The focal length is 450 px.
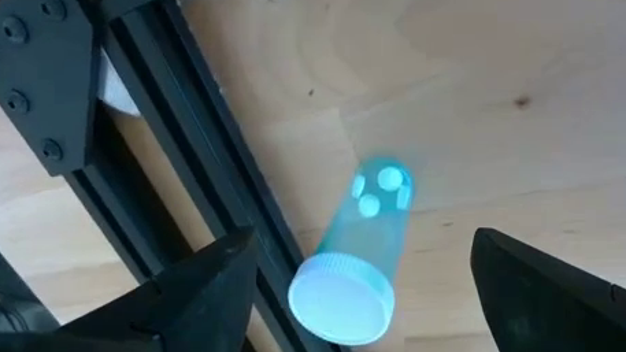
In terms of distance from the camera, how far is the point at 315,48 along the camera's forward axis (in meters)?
0.14

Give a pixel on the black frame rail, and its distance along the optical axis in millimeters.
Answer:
(214, 171), 158 millimeters

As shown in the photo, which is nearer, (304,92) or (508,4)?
(508,4)

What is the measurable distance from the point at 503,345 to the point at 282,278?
103 millimetres

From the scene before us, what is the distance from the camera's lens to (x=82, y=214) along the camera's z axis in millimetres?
220

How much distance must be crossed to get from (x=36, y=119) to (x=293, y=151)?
0.10m

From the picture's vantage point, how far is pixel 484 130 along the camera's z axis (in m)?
0.14

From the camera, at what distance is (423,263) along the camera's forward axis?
173 mm

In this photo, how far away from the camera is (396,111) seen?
0.470 feet

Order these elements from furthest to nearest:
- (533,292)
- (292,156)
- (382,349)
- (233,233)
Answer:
(382,349)
(292,156)
(233,233)
(533,292)

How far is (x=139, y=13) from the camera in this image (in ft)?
0.45

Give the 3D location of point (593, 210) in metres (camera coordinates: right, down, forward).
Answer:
(0.090, 0.011, 0.139)

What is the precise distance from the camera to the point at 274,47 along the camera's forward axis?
145 millimetres

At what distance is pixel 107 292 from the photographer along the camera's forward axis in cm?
25.3

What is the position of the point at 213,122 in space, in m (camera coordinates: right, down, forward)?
(-0.035, -0.019, 0.157)

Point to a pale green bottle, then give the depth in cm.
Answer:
(356, 260), 10.9 cm

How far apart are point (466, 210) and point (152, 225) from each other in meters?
0.13

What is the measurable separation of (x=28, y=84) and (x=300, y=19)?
0.325 feet

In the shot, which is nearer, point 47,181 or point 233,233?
point 233,233
